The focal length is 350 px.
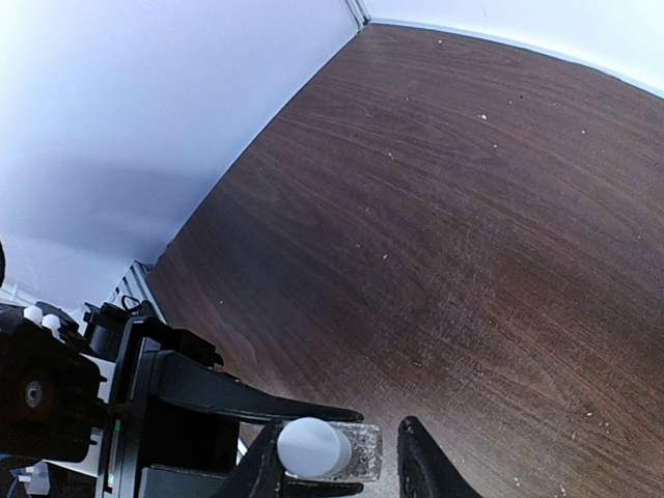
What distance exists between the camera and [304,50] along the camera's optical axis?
659 mm

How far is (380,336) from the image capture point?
37.0 centimetres

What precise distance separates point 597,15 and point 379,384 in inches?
22.28

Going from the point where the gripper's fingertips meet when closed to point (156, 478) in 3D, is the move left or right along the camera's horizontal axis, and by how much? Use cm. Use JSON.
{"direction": "left", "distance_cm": 6.6}

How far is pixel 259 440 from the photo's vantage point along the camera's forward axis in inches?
3.02

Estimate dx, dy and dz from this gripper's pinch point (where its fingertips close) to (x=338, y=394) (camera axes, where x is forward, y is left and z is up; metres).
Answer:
(0.268, 0.000, -0.106)

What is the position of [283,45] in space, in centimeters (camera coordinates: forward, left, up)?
(62.2, 10.7, 40.4)

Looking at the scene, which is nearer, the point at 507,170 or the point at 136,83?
the point at 507,170

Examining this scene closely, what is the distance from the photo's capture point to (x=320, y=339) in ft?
1.306

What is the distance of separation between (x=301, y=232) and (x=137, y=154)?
1.110 ft

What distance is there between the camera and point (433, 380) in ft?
1.067

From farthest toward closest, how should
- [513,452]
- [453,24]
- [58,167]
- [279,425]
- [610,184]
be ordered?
[453,24] → [58,167] → [610,184] → [513,452] → [279,425]

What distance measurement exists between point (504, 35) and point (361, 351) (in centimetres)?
54.9

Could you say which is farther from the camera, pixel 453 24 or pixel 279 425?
pixel 453 24

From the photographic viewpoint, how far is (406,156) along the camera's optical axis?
45.8 centimetres

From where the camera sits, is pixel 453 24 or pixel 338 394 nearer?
pixel 338 394

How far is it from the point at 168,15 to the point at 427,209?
0.516 metres

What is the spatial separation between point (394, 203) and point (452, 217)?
7.7cm

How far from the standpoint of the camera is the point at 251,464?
2.64 inches

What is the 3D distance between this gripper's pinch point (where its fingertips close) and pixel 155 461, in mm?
80

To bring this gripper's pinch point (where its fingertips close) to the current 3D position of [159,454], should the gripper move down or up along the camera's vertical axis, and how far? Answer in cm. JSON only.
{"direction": "down", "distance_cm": 2.8}

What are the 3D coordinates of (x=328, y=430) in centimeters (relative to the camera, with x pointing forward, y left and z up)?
(7.8, 0.2, -4.5)

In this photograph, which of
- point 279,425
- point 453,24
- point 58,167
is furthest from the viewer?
point 453,24

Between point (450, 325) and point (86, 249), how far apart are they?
62.0 cm

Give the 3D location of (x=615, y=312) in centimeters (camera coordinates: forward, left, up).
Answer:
(26.8, -27.5, -6.5)

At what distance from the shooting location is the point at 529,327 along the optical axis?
30.5 centimetres

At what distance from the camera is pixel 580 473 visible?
22.2cm
